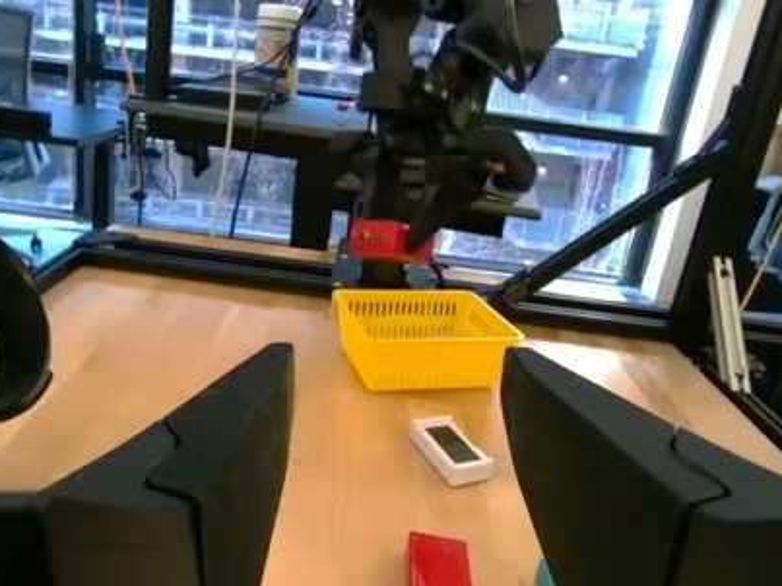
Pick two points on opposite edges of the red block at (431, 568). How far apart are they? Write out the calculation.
True span ≈ 3.3 cm
Edge pixels: (410, 568), (468, 568)
Apparent span = 468 - 410 = 58 px
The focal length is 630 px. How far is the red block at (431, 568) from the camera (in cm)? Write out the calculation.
Depth = focal length * true span / apparent span = 630 * 3.3 / 58 = 35.8 cm
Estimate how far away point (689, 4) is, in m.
3.229
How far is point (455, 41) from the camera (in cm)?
52.3
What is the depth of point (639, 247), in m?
3.383
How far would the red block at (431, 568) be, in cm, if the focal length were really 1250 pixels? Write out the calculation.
Depth = focal length * true span / apparent span = 1250 * 3.3 / 58 = 71.1 cm
